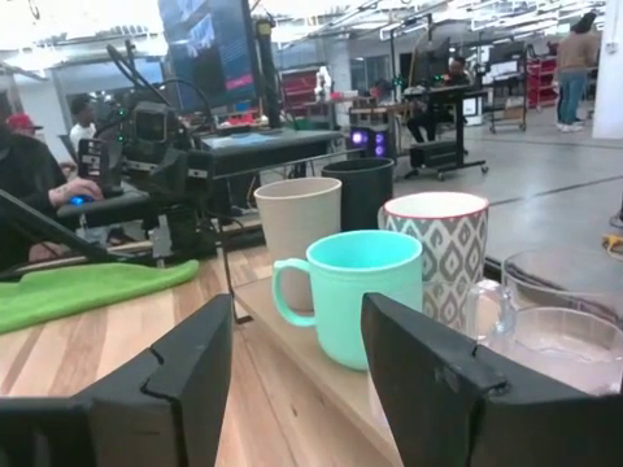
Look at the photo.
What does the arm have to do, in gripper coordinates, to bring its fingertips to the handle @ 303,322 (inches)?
1.2in right; 5.7in down; 8.7in forward

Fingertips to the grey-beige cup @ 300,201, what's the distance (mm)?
291mm

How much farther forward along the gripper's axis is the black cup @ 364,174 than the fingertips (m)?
0.330m

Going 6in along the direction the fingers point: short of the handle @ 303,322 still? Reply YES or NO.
YES

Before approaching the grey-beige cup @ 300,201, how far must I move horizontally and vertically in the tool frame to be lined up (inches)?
1.2in right; 2.1in down

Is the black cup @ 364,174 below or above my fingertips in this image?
above

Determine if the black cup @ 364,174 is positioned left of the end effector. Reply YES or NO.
NO

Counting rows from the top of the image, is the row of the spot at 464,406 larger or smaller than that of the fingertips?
larger

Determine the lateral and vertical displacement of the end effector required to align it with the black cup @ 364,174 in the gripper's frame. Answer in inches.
3.9in right; 1.5in down

